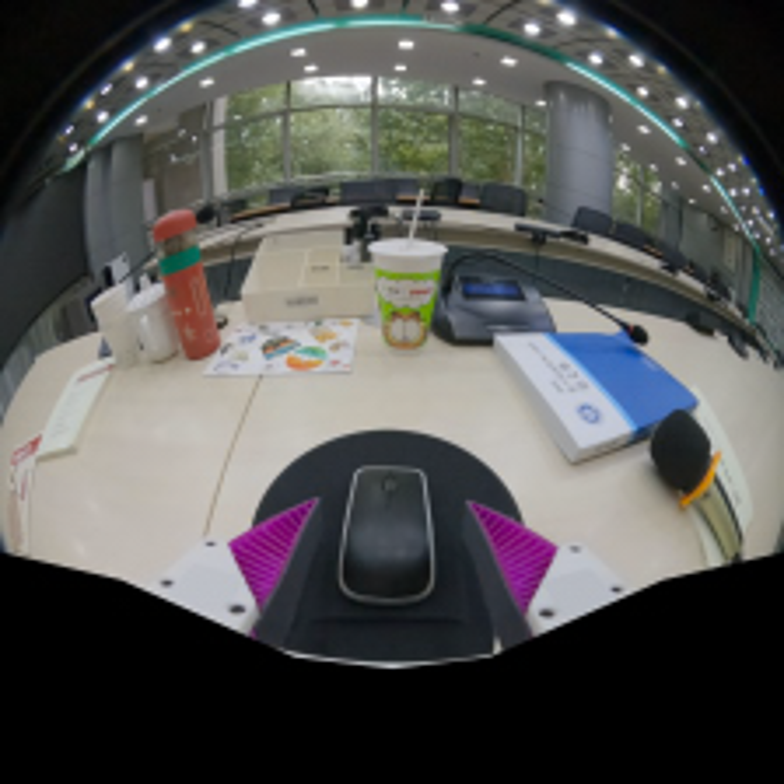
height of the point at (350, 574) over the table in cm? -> 2.4
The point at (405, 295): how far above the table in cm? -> 8.4
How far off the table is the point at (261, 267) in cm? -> 7.9
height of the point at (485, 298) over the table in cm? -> 4.2
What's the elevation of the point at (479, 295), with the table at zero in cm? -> 4.6
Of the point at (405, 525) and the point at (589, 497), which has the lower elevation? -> point at (589, 497)
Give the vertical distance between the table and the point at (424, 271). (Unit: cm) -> 11.4
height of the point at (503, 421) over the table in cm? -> 0.0
